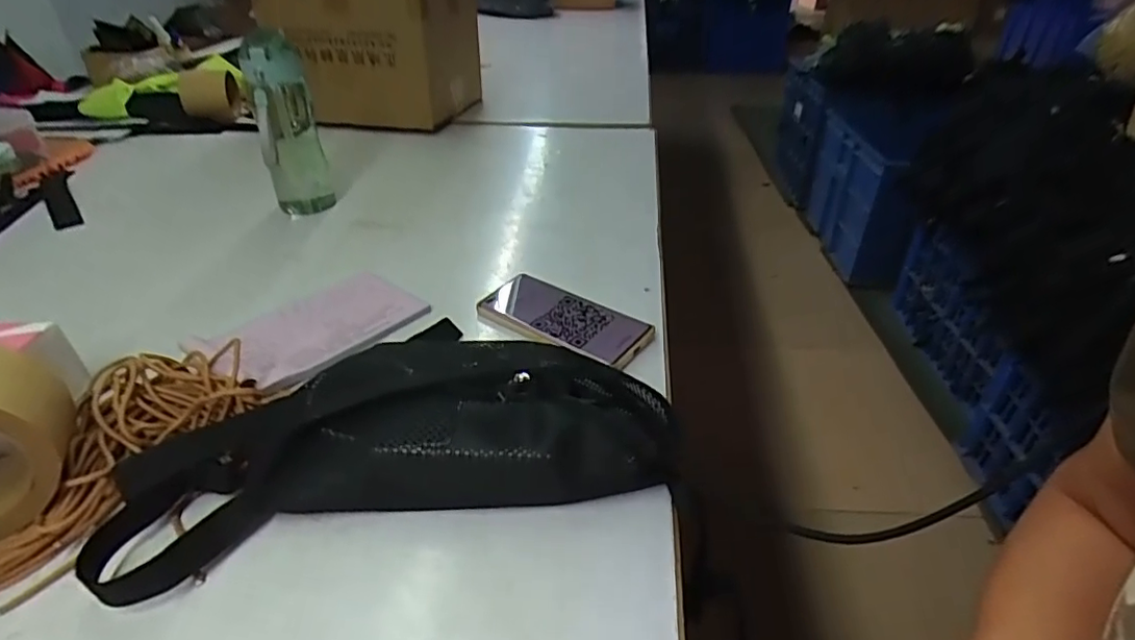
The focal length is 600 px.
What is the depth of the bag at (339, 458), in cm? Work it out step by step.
Edge pixels: (78, 553), (671, 417)
Physical span parallel to the image plane ≈ 43.0 cm
Apparent span = √((671 − 78)² + (553 − 417)²) = 608 px
Distance from the camera = focal length × physical span / apparent span = 600 × 43.0 / 608 = 42.4 cm
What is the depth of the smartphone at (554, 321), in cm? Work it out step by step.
Edge pixels: (492, 292), (641, 351)
Physical span parallel to the image plane ≈ 15.5 cm
Apparent span = √((641 − 492)² + (351 − 292)²) = 160 px
Distance from the camera = focal length × physical span / apparent span = 600 × 15.5 / 160 = 58.1 cm
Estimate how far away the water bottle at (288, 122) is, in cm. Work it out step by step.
Edge pixels: (260, 28), (309, 214)
Physical span parallel to the image plane ≈ 24.1 cm
Apparent span = √((309 − 260)² + (214 − 28)²) = 192 px
Distance from the camera = focal length × physical span / apparent span = 600 × 24.1 / 192 = 75.3 cm
